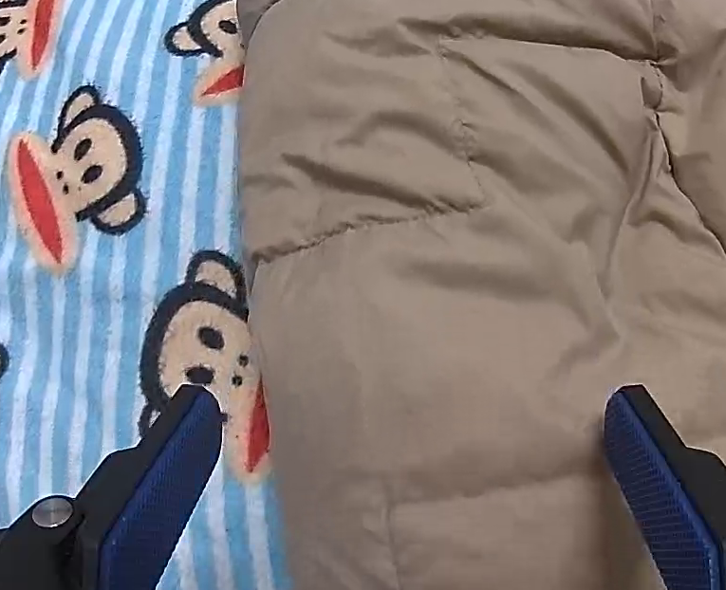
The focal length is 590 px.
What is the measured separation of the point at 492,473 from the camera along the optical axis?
0.119 metres

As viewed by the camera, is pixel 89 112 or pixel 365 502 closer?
pixel 365 502

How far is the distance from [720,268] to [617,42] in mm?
73

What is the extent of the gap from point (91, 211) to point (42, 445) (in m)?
0.102

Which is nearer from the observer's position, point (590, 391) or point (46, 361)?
point (590, 391)

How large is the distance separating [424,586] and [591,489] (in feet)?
0.137

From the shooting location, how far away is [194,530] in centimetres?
20.2

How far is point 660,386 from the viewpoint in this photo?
12.4cm

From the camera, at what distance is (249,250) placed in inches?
6.63

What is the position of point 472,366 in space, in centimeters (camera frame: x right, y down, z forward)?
(2.4, 1.6, 12.7)

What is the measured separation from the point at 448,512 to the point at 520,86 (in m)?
0.108

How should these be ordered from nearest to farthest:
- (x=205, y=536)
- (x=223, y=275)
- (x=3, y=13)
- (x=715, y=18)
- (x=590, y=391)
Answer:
(x=590, y=391) → (x=715, y=18) → (x=205, y=536) → (x=223, y=275) → (x=3, y=13)

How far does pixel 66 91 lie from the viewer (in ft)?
0.821

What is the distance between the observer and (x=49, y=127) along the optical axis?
0.807ft

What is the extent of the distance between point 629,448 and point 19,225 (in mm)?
252

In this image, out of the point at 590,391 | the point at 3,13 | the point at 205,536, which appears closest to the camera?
the point at 590,391

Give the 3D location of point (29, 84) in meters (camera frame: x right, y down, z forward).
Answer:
(-0.174, -0.102, 0.253)

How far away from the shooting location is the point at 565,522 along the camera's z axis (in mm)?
114

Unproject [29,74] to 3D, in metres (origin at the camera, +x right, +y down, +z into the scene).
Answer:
(-0.177, -0.109, 0.254)

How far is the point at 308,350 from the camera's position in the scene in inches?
5.64

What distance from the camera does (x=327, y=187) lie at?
0.153 metres

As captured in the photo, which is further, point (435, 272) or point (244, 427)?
point (244, 427)

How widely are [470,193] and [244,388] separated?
0.407 ft
